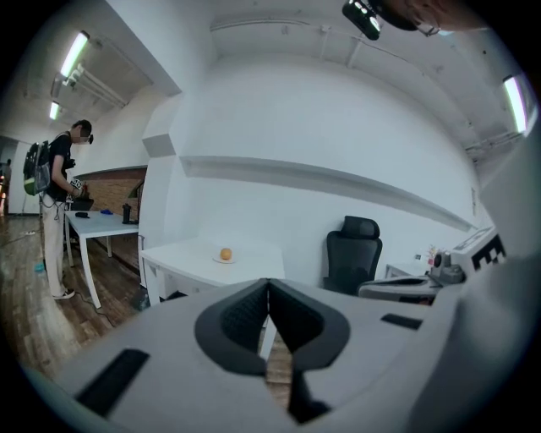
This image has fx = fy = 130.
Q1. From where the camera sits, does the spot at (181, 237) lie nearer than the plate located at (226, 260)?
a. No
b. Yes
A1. a. No

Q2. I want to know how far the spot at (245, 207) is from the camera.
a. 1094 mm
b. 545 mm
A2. a. 1094 mm

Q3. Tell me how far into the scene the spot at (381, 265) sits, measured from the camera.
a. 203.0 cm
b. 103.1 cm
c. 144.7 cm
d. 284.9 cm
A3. b. 103.1 cm

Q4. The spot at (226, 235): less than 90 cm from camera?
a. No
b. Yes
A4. a. No

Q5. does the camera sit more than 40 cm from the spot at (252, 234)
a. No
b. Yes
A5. b. Yes

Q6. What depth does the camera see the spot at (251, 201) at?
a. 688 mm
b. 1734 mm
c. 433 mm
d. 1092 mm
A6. d. 1092 mm

